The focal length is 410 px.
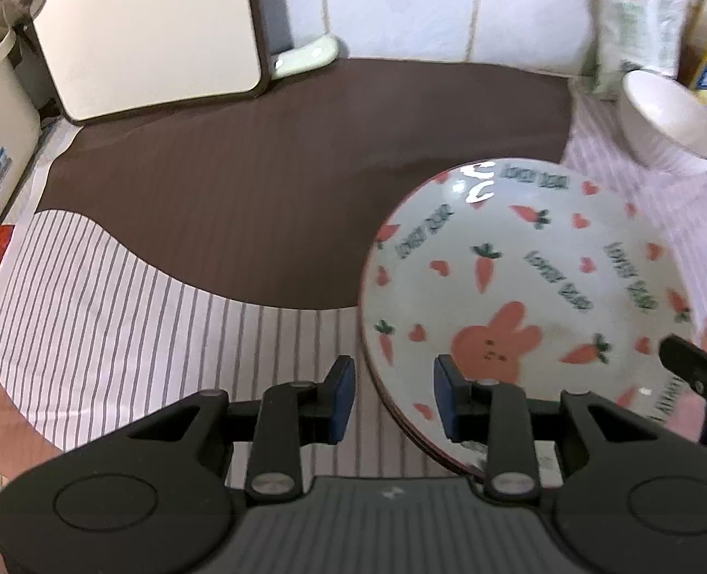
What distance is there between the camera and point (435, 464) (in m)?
0.209

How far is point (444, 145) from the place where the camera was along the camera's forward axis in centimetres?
31.8

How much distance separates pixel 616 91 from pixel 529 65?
0.100m

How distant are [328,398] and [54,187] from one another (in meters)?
0.410

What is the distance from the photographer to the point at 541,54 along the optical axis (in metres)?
0.357

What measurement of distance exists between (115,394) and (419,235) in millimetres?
225

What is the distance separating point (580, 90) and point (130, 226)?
1.484ft

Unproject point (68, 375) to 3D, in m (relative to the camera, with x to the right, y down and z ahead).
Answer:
(-0.212, 0.066, 0.249)

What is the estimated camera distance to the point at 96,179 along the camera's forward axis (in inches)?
13.31

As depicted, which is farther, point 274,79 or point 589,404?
point 274,79

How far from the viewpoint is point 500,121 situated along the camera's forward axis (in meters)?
0.330

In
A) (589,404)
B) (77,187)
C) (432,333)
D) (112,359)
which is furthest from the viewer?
(77,187)

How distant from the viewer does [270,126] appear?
34.4cm

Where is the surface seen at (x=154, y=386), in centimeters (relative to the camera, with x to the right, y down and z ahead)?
(-12.9, 6.5, 24.2)

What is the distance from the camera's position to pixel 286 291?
26.7cm

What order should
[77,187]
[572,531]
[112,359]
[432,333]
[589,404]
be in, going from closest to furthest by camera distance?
[572,531] → [589,404] → [432,333] → [112,359] → [77,187]

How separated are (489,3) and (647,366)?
0.348 meters

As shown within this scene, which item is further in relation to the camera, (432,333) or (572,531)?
(432,333)

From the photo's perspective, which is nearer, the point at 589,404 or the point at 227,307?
the point at 589,404

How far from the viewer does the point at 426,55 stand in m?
0.382

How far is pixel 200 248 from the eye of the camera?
11.38 inches

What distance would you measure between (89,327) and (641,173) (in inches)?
18.70

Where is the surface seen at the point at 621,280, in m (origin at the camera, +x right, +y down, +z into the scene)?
(0.167, -0.003, 0.222)
